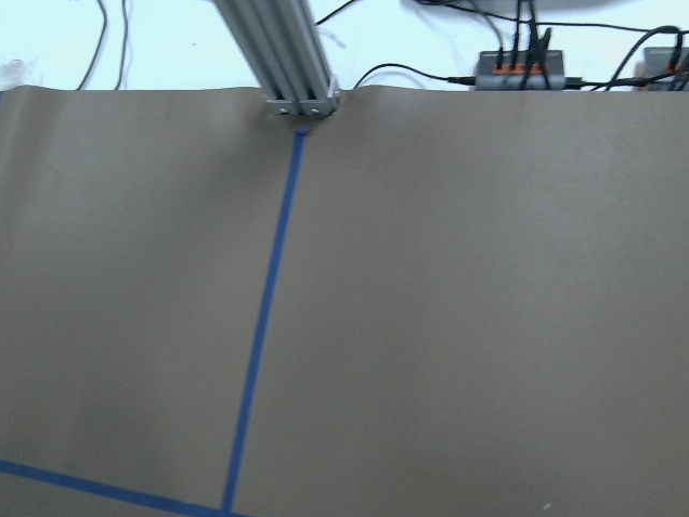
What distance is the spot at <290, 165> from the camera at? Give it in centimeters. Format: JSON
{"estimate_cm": 47.2}

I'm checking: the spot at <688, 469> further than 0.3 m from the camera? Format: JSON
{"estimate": true}

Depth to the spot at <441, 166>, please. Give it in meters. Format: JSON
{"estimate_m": 0.450}

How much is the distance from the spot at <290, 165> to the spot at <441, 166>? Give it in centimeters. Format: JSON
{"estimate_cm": 14.0}

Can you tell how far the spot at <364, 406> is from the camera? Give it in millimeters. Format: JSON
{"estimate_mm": 404}

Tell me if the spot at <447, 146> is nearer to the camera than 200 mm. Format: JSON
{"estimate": false}

